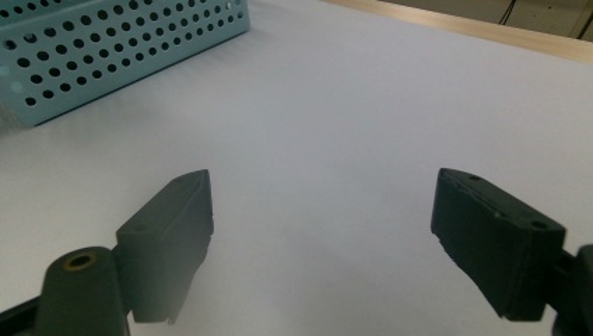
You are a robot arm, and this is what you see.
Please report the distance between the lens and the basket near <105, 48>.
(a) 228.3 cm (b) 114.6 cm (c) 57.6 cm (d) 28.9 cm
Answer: d
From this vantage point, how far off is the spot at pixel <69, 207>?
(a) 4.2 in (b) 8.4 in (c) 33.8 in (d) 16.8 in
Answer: b
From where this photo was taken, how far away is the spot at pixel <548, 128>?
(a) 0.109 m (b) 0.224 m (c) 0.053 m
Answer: b
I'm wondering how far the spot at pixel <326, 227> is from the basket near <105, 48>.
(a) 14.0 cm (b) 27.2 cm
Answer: b
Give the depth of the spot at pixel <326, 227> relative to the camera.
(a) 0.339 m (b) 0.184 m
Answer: b
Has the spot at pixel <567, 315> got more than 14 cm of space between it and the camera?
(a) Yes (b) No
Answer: b
